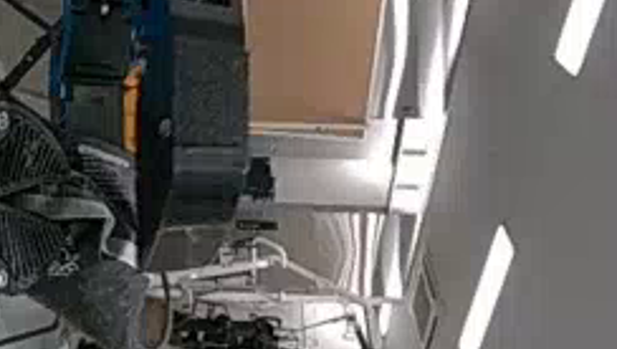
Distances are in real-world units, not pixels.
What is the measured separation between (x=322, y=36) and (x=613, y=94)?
1697 mm

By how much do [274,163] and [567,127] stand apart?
307.6cm

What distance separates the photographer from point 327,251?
220.34 inches

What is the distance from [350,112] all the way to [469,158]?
3.971 feet

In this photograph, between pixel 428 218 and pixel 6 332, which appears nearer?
pixel 6 332

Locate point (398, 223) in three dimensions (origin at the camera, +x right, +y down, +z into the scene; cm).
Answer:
(86.8, 49.7, 560.7)

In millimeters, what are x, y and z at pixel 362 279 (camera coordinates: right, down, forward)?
(546, 1103, 5824)

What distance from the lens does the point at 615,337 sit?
2.815 meters

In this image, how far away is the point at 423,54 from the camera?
14.863 ft

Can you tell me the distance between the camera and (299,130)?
4.073 meters

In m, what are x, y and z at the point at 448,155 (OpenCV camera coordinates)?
(1.218, -0.163, 5.066)

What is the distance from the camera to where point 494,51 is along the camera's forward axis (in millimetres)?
4231

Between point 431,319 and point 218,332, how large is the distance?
2732mm

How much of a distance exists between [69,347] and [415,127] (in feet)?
10.506

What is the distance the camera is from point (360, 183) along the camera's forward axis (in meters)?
5.565

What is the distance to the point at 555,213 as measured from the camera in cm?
338.7

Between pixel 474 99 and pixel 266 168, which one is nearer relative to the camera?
pixel 474 99

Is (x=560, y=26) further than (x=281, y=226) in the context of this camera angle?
No

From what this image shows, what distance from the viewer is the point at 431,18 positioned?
4.396 metres

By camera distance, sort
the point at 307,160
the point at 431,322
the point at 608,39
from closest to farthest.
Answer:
the point at 608,39
the point at 431,322
the point at 307,160

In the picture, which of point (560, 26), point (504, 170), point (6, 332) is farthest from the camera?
point (504, 170)

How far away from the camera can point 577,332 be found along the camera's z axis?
3.120m

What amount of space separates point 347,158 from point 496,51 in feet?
6.315
